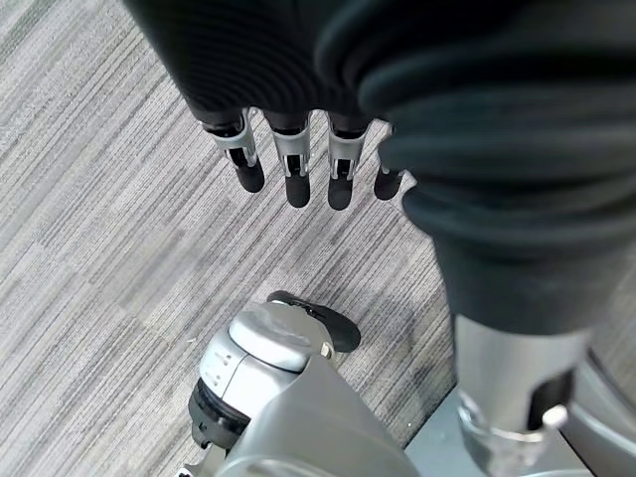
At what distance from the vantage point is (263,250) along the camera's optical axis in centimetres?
53.2

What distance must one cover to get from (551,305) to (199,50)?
0.089 m

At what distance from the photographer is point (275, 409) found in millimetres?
180

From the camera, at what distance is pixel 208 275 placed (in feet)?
1.731

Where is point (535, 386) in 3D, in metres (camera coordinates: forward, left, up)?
(0.078, -0.053, -0.033)

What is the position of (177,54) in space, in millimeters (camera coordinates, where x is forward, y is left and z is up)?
(68, 32, 44)

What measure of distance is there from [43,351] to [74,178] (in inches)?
11.69

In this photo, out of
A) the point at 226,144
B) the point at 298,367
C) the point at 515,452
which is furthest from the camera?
the point at 298,367

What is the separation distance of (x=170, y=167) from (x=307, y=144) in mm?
455

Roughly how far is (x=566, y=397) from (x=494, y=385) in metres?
0.018

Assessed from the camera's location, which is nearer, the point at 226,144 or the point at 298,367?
the point at 226,144

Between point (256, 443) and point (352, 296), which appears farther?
point (352, 296)

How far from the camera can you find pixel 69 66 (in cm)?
52.8

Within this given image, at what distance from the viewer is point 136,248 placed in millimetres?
525

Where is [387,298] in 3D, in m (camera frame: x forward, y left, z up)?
(0.538, -0.108, -0.073)

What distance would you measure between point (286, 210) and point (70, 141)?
1.258 ft

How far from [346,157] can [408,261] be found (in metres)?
0.392

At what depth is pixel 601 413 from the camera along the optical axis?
0.234 m

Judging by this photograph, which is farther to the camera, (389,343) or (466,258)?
(389,343)

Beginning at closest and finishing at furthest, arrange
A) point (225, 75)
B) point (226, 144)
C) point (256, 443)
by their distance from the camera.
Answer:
point (225, 75)
point (226, 144)
point (256, 443)

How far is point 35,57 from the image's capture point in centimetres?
52.7

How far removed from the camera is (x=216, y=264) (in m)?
0.528

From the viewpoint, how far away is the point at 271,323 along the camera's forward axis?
0.806 ft
